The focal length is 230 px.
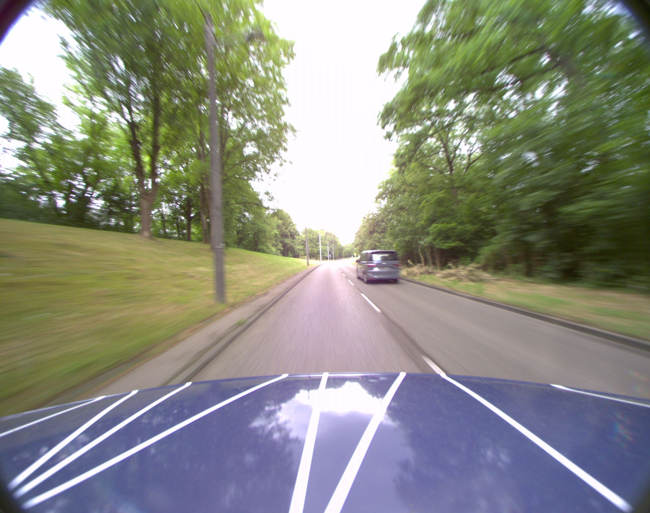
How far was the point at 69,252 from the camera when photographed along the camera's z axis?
7742mm

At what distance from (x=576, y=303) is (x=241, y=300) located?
33.7 feet

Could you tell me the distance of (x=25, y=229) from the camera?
30.7 feet

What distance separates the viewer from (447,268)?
53.1 ft

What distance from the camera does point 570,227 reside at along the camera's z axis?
8.15 m

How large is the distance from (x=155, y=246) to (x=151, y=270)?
654cm

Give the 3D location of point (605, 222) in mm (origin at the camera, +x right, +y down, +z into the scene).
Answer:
(8122, -1074, 6639)

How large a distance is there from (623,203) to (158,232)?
116ft

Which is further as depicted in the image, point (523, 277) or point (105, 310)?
point (523, 277)

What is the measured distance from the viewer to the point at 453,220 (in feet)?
53.8

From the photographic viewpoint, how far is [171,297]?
23.5 ft

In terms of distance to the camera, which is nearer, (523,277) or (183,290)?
(183,290)

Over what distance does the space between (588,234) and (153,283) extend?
15.0 m

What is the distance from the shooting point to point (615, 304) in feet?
19.3

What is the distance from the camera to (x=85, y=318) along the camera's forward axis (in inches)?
181

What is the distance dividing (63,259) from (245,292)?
224 inches

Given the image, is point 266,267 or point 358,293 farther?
point 266,267

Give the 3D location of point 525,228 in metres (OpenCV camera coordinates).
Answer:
(8.56, -1.34, 9.81)

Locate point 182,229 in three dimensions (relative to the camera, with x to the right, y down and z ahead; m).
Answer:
(-23.72, -4.88, 37.75)

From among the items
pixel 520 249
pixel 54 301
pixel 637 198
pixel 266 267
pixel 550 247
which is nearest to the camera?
pixel 54 301

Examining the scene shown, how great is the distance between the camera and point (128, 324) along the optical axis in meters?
4.85

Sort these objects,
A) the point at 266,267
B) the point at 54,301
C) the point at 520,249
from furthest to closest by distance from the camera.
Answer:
1. the point at 266,267
2. the point at 520,249
3. the point at 54,301

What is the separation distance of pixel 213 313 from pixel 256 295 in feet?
11.2
